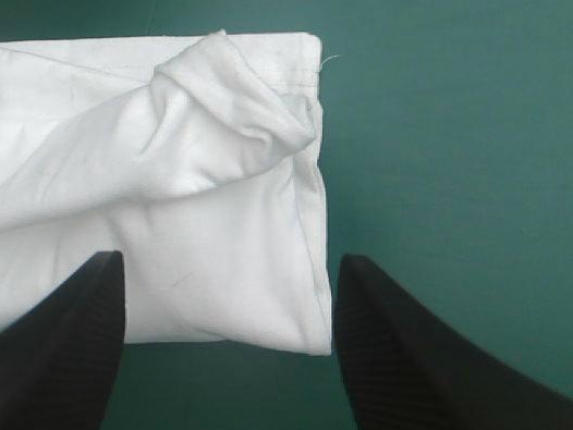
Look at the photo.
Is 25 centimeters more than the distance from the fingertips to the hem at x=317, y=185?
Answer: Yes
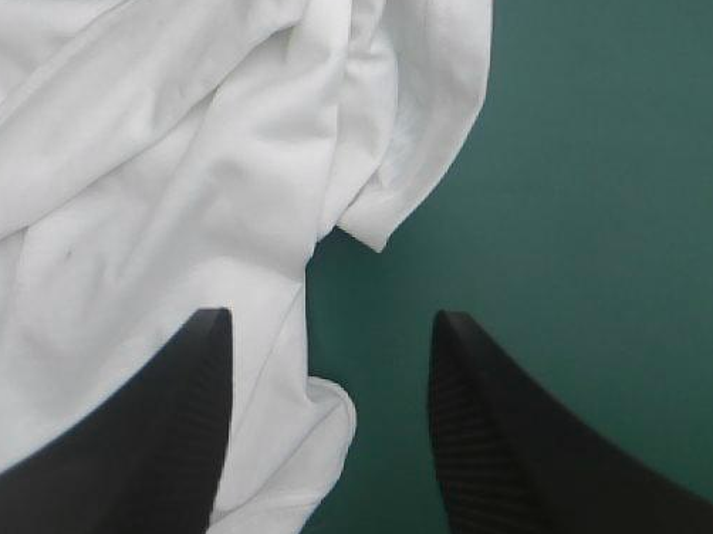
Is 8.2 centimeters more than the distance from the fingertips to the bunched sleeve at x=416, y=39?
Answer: No
